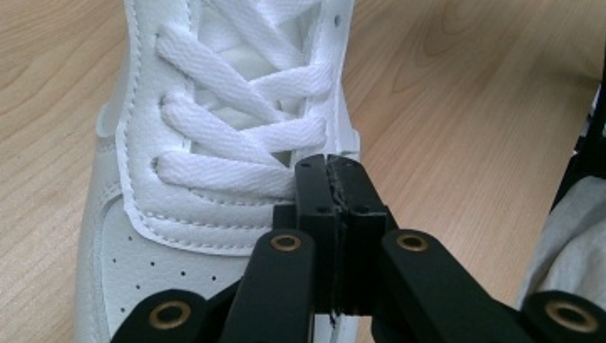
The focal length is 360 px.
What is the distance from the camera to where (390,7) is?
0.25 meters

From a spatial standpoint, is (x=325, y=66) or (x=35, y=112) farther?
(x=35, y=112)

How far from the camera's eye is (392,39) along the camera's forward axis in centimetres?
24.0

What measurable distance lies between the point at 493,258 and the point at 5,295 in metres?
0.23

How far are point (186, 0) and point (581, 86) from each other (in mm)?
331

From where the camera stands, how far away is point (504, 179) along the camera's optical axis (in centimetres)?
23.4

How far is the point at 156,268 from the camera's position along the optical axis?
107 millimetres

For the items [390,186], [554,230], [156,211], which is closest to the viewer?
[156,211]

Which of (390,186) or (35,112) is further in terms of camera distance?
(390,186)

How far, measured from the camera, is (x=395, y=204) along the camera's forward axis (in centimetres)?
19.8

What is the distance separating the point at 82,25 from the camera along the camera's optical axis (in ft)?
0.55

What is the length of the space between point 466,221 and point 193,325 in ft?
0.63

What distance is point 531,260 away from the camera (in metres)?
0.23

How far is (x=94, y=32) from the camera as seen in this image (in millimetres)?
169

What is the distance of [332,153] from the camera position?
0.13 metres

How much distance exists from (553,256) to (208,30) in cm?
24.5

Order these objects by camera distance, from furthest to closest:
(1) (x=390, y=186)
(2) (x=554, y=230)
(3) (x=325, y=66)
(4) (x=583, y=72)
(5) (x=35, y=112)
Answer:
(4) (x=583, y=72) → (2) (x=554, y=230) → (1) (x=390, y=186) → (5) (x=35, y=112) → (3) (x=325, y=66)

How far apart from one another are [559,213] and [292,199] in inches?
8.68

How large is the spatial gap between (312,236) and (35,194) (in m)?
0.12

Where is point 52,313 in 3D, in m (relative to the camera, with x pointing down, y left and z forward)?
(0.052, 0.092, 0.127)

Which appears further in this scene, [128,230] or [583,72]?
[583,72]

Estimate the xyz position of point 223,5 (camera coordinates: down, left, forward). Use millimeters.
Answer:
(-43, 21, 94)

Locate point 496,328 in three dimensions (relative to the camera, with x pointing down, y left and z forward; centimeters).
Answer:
(2.3, -2.8, 5.3)
